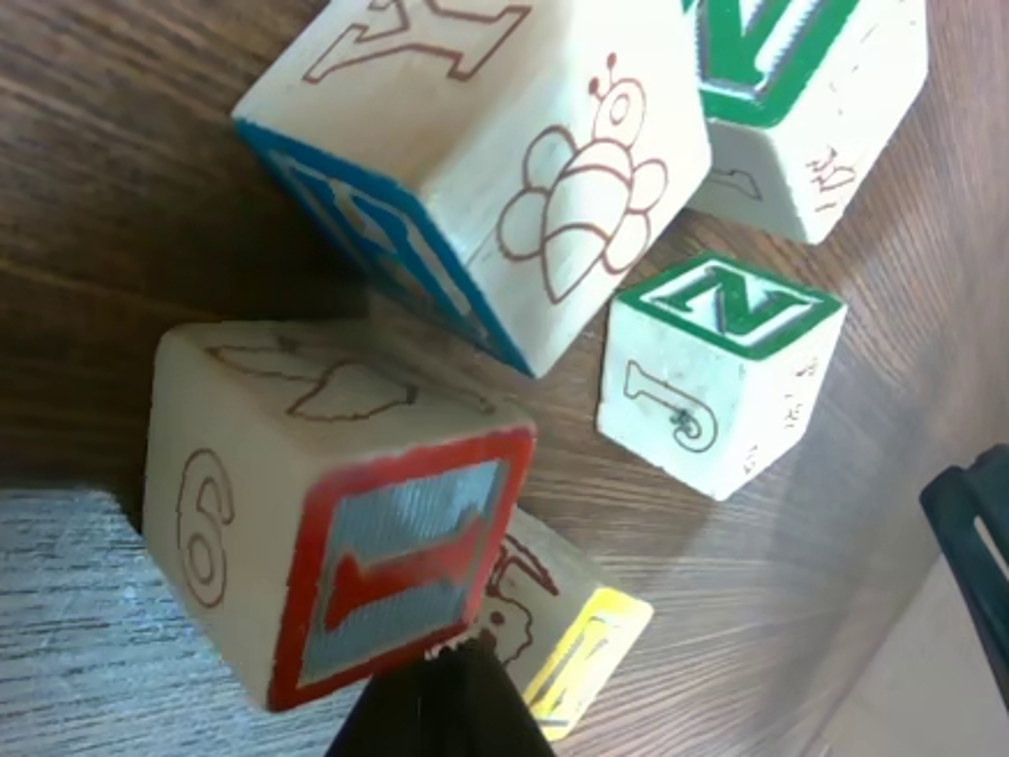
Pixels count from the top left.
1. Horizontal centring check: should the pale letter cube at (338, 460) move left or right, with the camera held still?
Right.
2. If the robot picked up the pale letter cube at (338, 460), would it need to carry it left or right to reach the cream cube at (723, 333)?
Right.
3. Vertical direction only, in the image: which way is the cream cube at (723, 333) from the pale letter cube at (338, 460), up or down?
Up.
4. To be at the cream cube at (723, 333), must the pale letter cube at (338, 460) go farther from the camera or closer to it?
Farther.
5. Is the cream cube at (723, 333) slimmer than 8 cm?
Yes.
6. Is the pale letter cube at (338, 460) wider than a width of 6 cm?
No.
